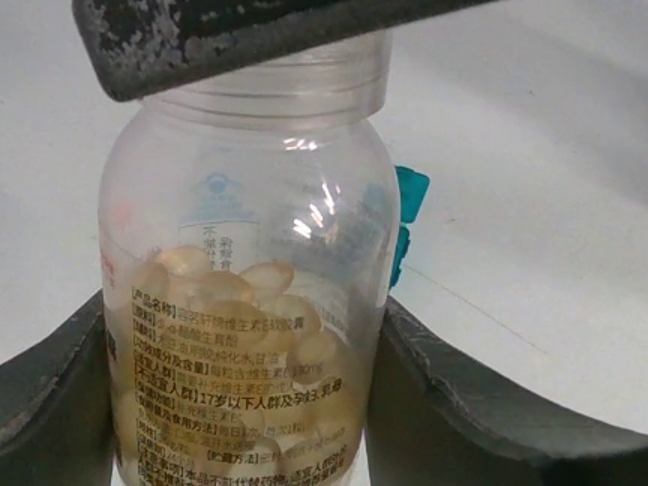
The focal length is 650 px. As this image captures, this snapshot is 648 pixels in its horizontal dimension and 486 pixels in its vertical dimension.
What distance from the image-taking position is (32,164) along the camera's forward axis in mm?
389

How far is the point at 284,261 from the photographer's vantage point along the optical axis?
0.09 metres

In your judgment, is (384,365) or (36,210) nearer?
(384,365)

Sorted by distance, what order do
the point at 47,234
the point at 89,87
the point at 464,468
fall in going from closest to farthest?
1. the point at 464,468
2. the point at 47,234
3. the point at 89,87

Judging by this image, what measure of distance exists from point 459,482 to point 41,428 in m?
0.05

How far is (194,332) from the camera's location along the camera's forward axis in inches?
3.79

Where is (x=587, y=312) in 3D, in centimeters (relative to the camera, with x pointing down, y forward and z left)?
(3.8, 37.7, -14.5)

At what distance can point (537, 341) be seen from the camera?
0.37 metres

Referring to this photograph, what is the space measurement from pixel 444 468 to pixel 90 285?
0.32 meters

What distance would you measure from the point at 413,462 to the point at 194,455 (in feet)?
0.11

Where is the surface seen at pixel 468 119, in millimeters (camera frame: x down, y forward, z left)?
(-80, 425, -92)

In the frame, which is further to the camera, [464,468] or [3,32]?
[3,32]

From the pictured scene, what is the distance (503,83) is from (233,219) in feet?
1.26

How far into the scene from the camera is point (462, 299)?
374mm

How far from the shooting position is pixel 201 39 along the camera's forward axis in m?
0.07

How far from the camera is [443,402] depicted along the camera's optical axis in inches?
3.35

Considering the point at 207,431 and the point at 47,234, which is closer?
the point at 207,431

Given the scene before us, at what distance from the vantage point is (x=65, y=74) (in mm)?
419

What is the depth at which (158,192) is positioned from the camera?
94 millimetres

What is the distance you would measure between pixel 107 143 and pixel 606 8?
0.36 m

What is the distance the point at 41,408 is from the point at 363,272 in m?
0.05

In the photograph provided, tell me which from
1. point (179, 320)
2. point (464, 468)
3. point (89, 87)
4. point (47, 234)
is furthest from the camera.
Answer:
point (89, 87)

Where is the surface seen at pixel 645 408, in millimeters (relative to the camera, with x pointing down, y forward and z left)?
(86, 358, -167)
